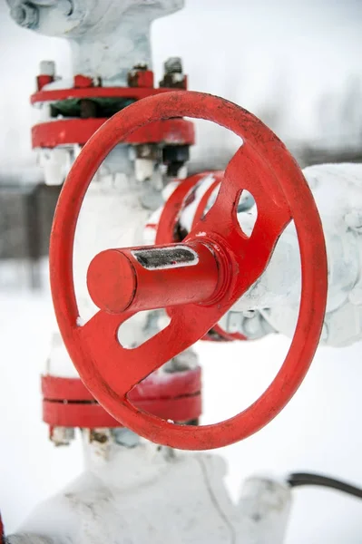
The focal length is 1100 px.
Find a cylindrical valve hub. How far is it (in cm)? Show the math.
Pixel: (154, 276)
Endpoints: (87, 284), (221, 269)
Span in pixels = √((221 − 87)² + (284 − 269)²) = 135 px
Actual span ≈ 12.7 cm
Depth = focal length × actual span / span in pixels = 1100 × 12.7 / 135 = 103.5 cm
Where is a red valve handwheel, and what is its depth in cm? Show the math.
Pixel: (208, 238)
Endpoints: (145, 436), (238, 107)
Span in pixels = √((238 − 145)² + (436 − 107)²) = 342 px
Actual span ≈ 33.4 cm
Depth = focal length × actual span / span in pixels = 1100 × 33.4 / 342 = 107.4 cm
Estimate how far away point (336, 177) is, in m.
1.336
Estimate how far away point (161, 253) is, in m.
1.040
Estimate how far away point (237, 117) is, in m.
1.010
